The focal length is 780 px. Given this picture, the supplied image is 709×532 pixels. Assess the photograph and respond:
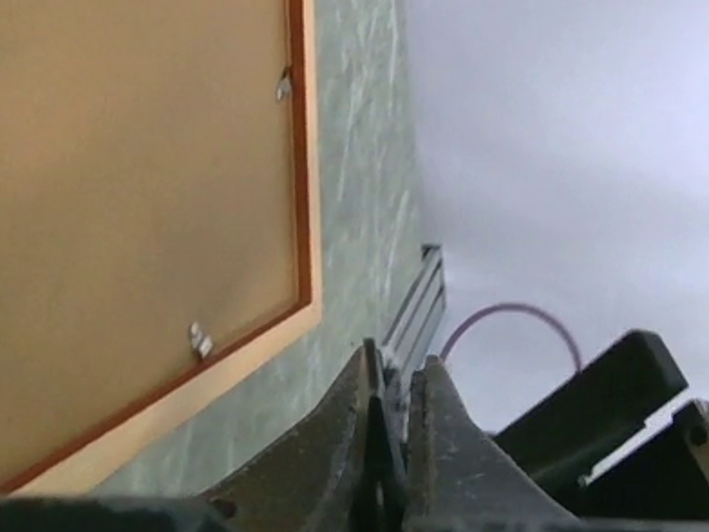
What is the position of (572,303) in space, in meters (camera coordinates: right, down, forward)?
(0.217, 0.037, 0.757)

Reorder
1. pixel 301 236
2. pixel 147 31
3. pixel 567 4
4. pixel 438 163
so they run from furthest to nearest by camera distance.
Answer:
pixel 438 163 > pixel 567 4 > pixel 301 236 > pixel 147 31

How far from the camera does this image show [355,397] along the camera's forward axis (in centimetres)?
11.4

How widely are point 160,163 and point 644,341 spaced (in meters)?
0.181

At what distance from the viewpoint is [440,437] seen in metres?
0.098

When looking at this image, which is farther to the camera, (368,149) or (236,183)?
(368,149)

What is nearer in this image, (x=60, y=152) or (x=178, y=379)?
(x=60, y=152)

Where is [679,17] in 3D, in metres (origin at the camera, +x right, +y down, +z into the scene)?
(0.264, -0.202, 0.610)

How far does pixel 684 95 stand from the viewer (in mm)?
636

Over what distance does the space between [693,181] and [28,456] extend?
1.959 feet

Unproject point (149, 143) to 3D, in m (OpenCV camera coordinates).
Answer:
(-0.072, -0.043, 0.286)

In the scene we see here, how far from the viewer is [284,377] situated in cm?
43.3

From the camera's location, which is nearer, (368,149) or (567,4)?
(368,149)

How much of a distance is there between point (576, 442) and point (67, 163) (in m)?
0.171

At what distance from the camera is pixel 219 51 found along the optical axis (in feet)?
1.085

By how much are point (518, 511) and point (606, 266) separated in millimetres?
691

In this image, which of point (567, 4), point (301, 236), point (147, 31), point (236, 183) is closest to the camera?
point (147, 31)

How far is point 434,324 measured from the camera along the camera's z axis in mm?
772

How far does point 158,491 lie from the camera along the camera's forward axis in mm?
319

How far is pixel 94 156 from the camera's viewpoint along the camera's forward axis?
258mm

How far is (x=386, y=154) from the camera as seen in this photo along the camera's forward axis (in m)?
0.601

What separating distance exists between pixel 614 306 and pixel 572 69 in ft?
0.773

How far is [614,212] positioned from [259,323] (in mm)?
437
